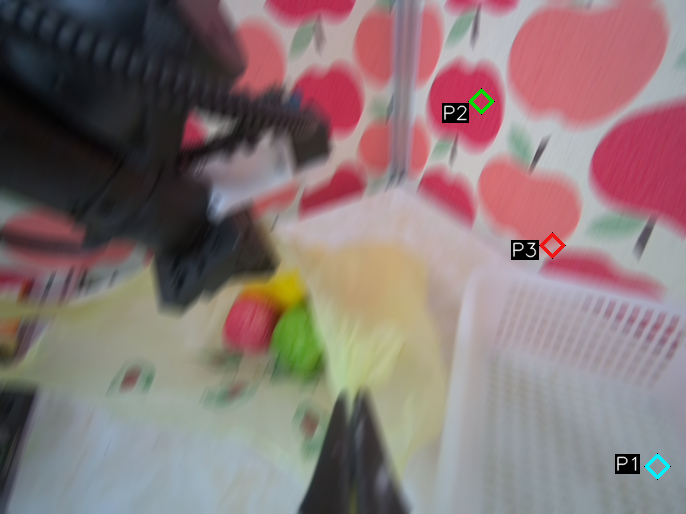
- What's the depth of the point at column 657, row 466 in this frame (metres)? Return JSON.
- {"value_m": 0.275}
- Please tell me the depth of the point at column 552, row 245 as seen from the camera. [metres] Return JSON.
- {"value_m": 0.477}
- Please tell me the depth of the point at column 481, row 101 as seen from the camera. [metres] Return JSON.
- {"value_m": 0.506}
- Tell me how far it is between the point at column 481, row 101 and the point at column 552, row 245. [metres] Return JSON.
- {"value_m": 0.268}
